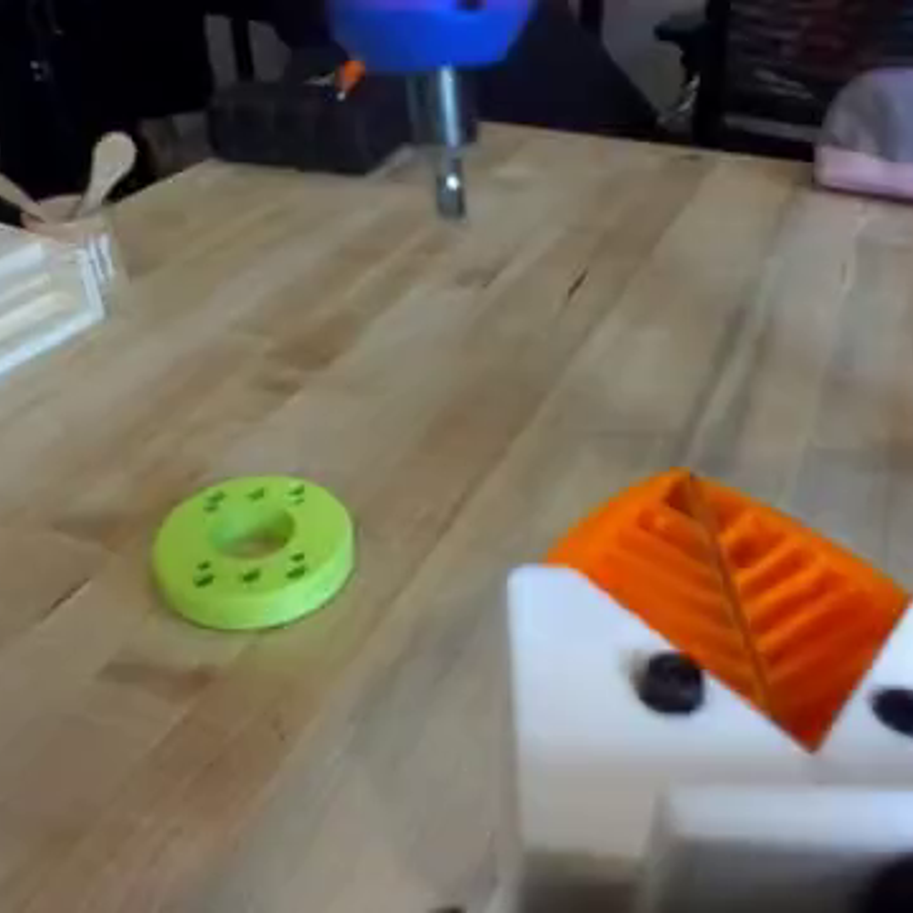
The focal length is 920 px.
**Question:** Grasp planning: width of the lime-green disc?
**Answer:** 8.8 centimeters

